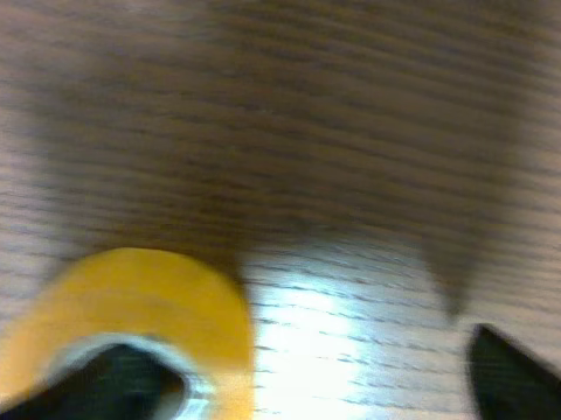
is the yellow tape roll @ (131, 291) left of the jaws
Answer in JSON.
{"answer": true}
